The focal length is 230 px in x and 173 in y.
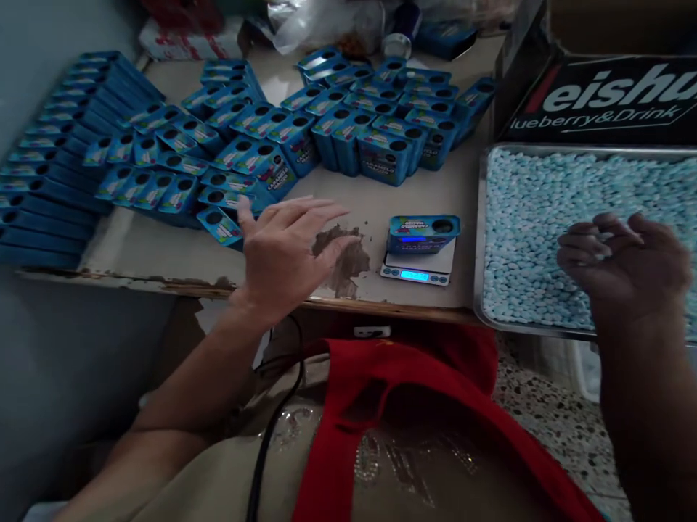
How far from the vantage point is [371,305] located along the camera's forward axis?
1.128ft

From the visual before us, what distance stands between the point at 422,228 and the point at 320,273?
14.2 centimetres

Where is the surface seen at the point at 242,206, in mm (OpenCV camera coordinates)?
(-107, -73, 241)

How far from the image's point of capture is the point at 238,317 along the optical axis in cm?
21.7

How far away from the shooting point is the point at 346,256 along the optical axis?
14.93 inches

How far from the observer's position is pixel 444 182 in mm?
409

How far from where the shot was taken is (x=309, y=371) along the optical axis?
1.009 ft

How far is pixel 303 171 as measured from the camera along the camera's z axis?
16.81 inches

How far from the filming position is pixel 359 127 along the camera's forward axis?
342 mm

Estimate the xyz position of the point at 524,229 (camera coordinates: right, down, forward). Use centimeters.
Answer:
(27.4, -6.5, 35.1)

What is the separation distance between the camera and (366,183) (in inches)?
16.35

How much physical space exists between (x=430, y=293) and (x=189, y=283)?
0.393m

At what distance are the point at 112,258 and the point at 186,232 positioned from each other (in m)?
0.155

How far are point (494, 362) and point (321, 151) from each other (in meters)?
0.554

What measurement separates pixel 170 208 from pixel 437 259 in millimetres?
396

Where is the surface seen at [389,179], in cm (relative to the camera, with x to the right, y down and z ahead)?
(7.1, -18.3, 39.7)

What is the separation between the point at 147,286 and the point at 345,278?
331mm

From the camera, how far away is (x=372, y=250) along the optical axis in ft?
1.234
